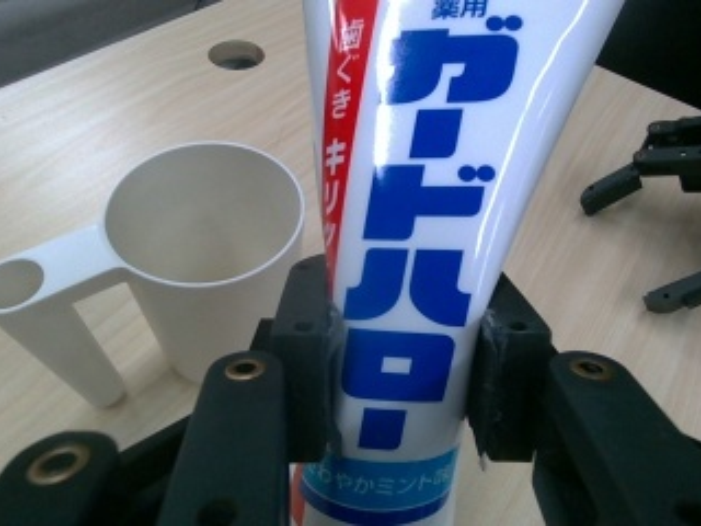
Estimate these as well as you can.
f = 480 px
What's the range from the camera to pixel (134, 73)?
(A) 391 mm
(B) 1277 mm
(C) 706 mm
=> (A)
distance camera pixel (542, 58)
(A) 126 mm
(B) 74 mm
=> (B)
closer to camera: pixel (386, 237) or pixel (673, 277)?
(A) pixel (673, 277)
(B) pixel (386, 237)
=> (B)
